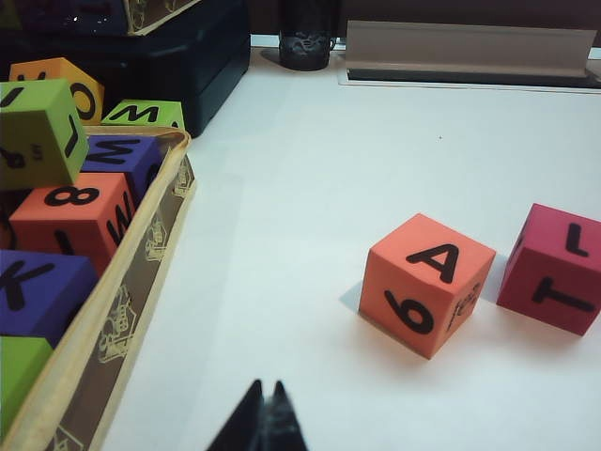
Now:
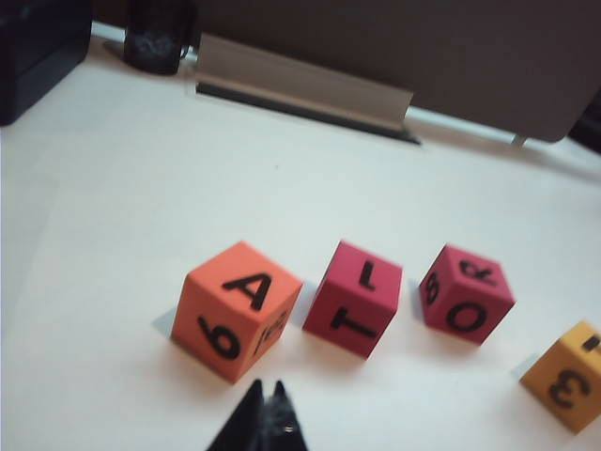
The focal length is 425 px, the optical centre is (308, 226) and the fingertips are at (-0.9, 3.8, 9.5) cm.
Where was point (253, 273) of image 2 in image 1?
[437, 244]
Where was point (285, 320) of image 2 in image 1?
[477, 294]
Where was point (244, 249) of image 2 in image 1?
[424, 221]
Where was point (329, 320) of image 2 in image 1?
[530, 293]
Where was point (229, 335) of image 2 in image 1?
[420, 309]
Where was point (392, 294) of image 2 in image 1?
out of view
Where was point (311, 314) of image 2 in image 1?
[506, 287]
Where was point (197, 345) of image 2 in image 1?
[386, 319]
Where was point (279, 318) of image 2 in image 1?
[472, 291]
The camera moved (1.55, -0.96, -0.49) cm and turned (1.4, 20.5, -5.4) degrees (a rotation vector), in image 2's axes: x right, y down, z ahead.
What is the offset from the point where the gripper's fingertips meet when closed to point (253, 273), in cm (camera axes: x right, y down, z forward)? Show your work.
In image 1: (437, 244)
Lens distortion: small
Corrected for the turn = (437, 244) rotated by (-1.4, -20.5, 5.4) degrees = (279, 258)
Shift in x = 279 - 253 = 26 px
Pixels from centre = 279 - 308 = -29 px
Depth = (focal length · move right - pixels from centre · move ahead) / shift = (425 · 1.55 - (-29) · (-0.49)) / 26 = (658.75 - 14.21) / 26 = 644.54 / 26 = 24.8 cm
Right of the camera = (x - centre x) · depth / focal length = (253 - 308) · 24.8 / 425 = -3.2 cm
Down from the camera = (y - centre y) · depth / focal length = (273 - 226) · 24.8 / 425 = 2.7 cm
From the fingertips = (right, down, depth) - fingertips = (-3.2, 2.7, 24.8) - (-0.9, 3.8, 9.5) = (-2.3, -1.1, 15.3) cm
Between the fingers? no
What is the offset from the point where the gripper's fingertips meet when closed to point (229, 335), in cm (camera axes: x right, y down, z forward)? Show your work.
In image 1: (420, 309)
Lens distortion: small
Corrected for the turn = (420, 309) rotated by (-1.4, -20.5, 5.4) degrees = (257, 321)
Shift in x = 257 - 229 = 28 px
Pixels from centre = 257 - 308 = -51 px
Depth = (focal length · move right - pixels from centre · move ahead) / shift = (425 · 1.55 - (-51) · (-0.49)) / 28 = (658.75 - 24.99) / 28 = 633.76 / 28 = 22.6 cm
Right of the camera = (x - centre x) · depth / focal length = (229 - 308) · 22.6 / 425 = -4.2 cm
Down from the camera = (y - centre y) · depth / focal length = (335 - 226) · 22.6 / 425 = 5.8 cm
From the fingertips = (right, down, depth) - fingertips = (-4.2, 5.8, 22.6) - (-0.9, 3.8, 9.5) = (-3.3, 2.0, 13.1) cm
Between the fingers? no
